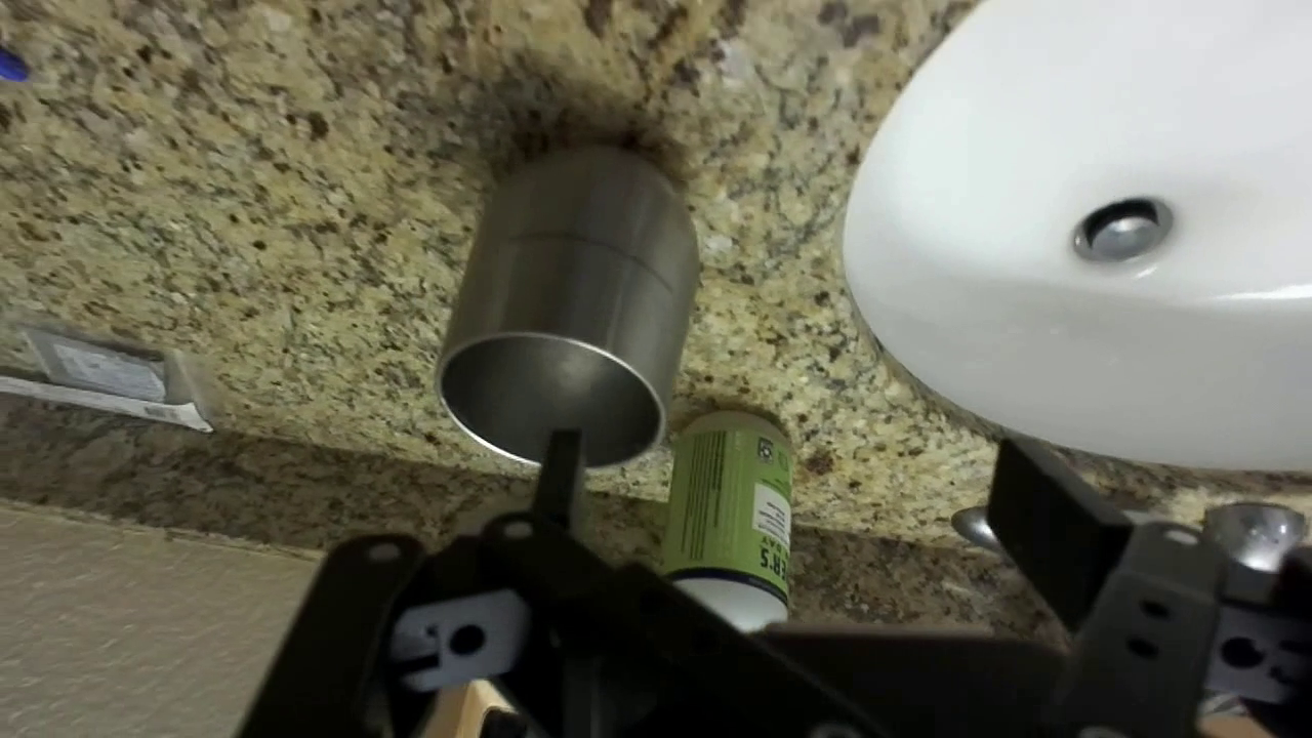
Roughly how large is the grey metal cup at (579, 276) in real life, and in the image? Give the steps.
Actual size ≈ 12.4 cm
Edge pixels: (535, 462), (610, 148)
Size in the image = √((610 - 535)² + (462 - 148)²) = 323 px
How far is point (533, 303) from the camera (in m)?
0.237
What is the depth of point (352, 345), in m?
0.443
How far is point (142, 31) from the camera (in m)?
0.299
